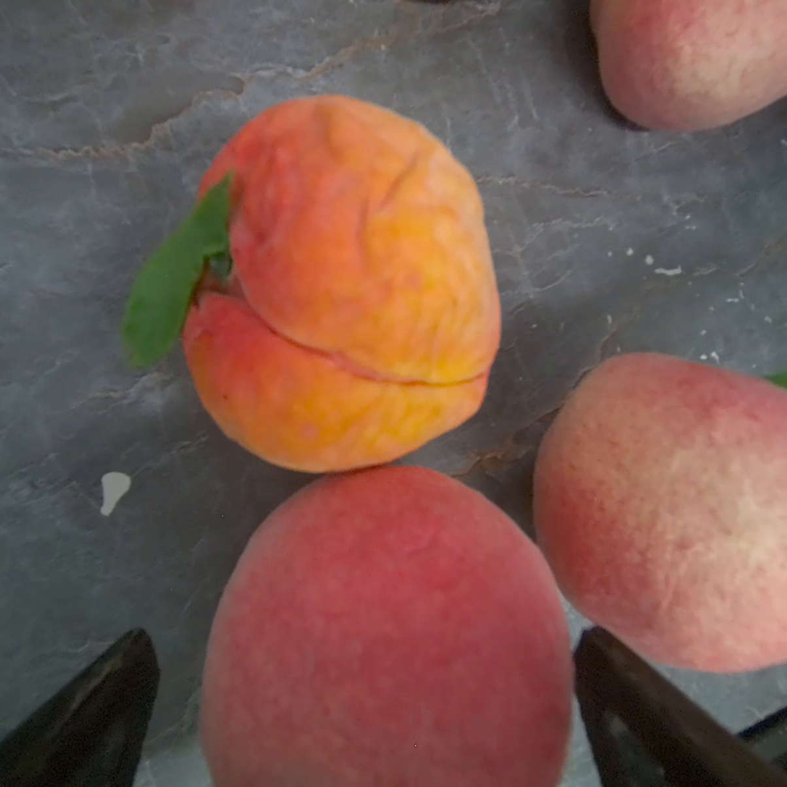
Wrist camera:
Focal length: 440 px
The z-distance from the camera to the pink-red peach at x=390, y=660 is six centimetres.
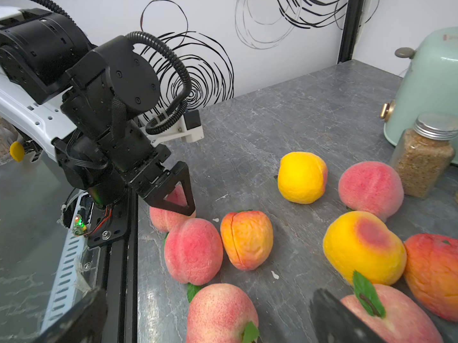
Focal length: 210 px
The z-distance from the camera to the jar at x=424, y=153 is twenty-eight centimetres.
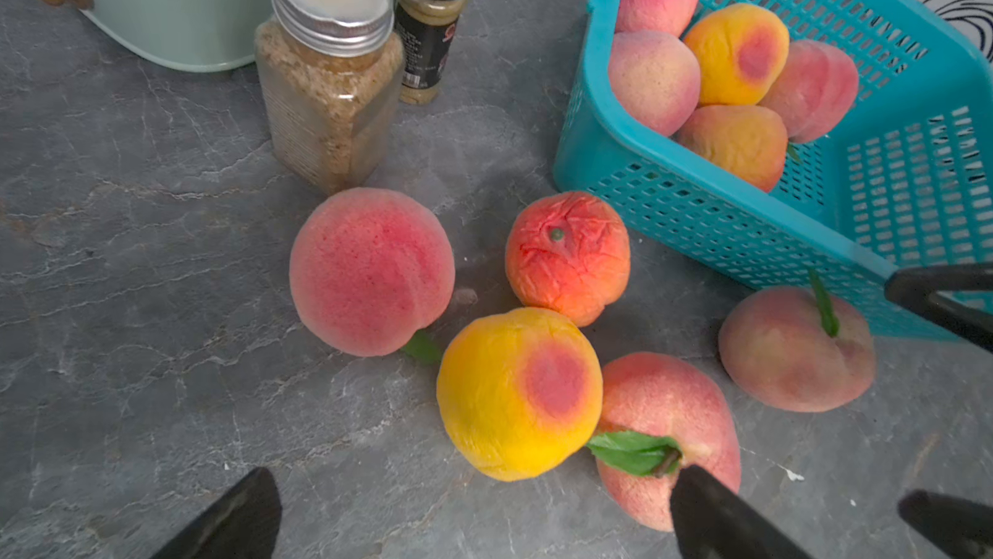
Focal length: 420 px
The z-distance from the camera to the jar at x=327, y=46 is fifteen centimetres.
